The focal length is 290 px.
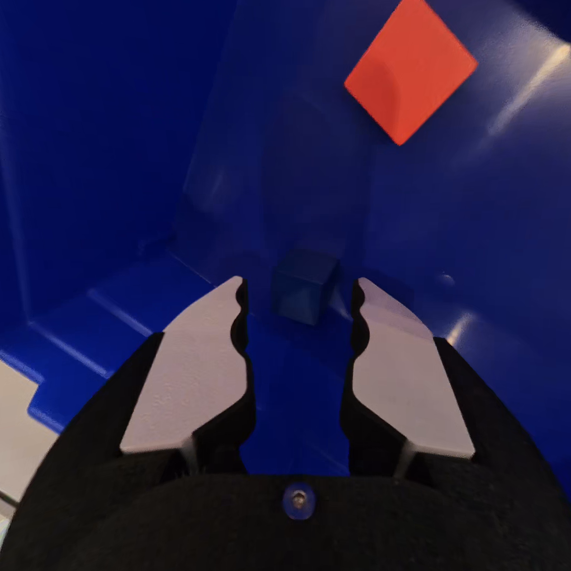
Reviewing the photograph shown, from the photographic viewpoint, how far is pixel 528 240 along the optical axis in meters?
0.11

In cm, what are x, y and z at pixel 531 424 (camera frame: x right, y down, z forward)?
(13.7, 7.7, 14.8)

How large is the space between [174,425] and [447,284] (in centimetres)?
12.4

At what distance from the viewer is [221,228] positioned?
0.536ft

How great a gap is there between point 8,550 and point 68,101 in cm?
10.3

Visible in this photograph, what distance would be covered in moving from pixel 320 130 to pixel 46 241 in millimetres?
112

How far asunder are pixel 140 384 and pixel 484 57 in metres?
0.14

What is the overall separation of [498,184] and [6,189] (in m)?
0.16

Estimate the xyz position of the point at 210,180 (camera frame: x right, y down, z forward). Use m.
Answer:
(-0.037, -0.052, 0.151)

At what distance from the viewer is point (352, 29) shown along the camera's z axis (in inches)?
3.98

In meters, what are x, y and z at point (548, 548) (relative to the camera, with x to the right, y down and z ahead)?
(0.044, 0.043, 0.043)

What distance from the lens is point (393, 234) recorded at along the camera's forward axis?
0.13 m

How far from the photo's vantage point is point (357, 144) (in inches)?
4.62

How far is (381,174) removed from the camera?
119mm

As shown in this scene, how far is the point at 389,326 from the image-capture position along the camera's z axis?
3.73 inches

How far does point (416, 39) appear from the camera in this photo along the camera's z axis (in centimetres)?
7.6

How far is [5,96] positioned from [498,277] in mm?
170

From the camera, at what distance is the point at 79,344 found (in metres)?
0.14
